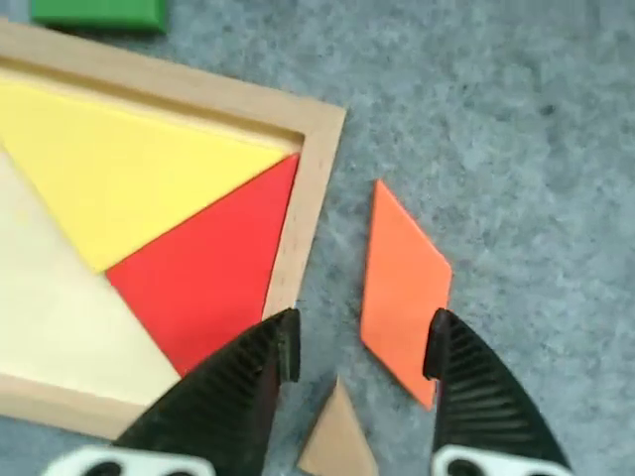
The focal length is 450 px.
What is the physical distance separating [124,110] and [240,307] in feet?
0.21

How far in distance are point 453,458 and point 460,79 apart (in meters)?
0.10

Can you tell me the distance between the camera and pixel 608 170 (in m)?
0.13

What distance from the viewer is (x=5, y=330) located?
147 millimetres

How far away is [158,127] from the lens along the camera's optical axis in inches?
4.90

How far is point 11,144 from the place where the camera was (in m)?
0.12

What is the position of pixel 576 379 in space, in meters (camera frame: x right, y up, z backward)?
(0.081, -0.046, -0.147)

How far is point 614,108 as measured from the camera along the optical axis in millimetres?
129

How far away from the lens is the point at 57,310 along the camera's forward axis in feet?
0.48

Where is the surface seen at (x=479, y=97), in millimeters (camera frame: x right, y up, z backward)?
(44, 41, -129)

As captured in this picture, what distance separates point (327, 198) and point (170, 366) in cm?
7.6

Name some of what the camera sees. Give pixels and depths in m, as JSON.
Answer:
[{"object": "orange parallelogram", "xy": [403, 282], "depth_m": 0.133}, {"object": "tan triangle", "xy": [338, 446], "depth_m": 0.146}]

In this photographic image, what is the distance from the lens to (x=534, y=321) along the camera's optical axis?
5.64 inches

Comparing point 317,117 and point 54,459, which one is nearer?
point 317,117

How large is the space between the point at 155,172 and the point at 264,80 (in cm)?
4.1

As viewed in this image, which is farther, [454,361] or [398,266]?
[398,266]

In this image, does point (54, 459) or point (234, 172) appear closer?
point (234, 172)

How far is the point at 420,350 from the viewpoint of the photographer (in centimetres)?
13.7
